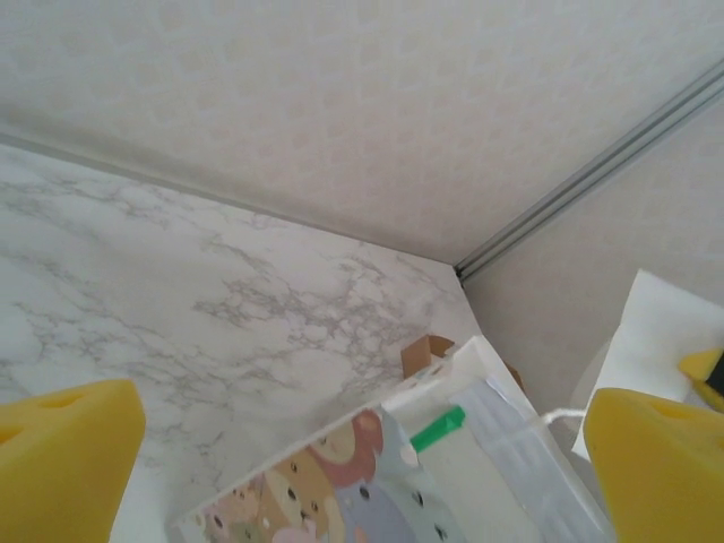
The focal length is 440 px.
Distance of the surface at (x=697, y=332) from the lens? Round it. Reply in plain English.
The depth of the surface at (x=697, y=332) is 0.42 meters.

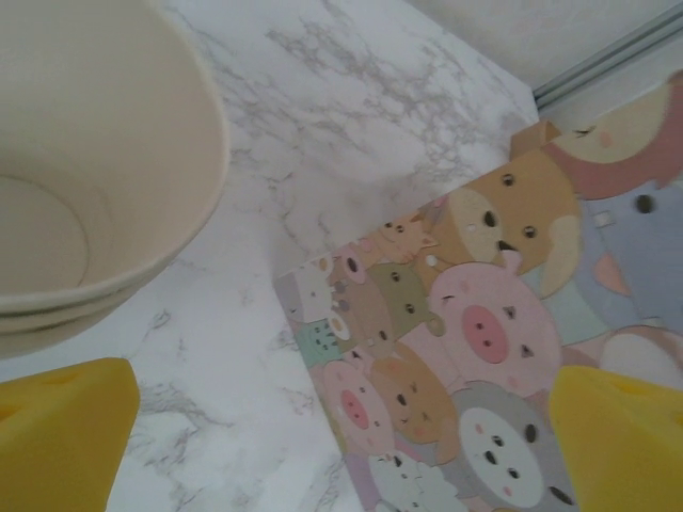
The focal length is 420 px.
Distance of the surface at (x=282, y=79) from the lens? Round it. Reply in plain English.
The depth of the surface at (x=282, y=79) is 0.37 meters.

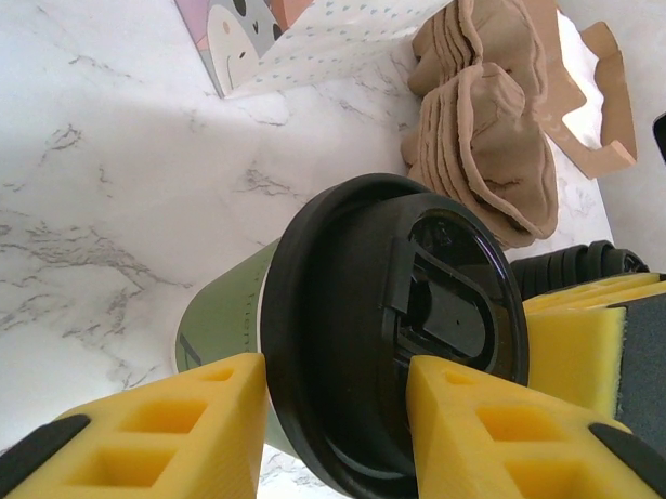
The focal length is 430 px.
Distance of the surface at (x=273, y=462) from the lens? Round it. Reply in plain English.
The depth of the surface at (x=273, y=462) is 0.20 meters.

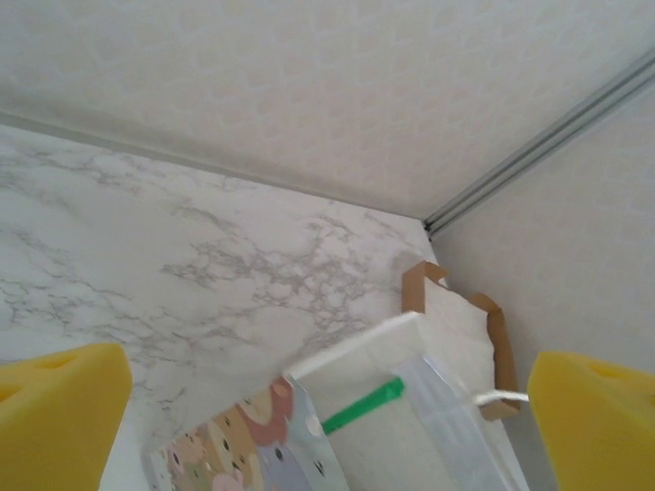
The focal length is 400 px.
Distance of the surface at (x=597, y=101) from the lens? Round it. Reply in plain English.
The depth of the surface at (x=597, y=101) is 0.67 meters.

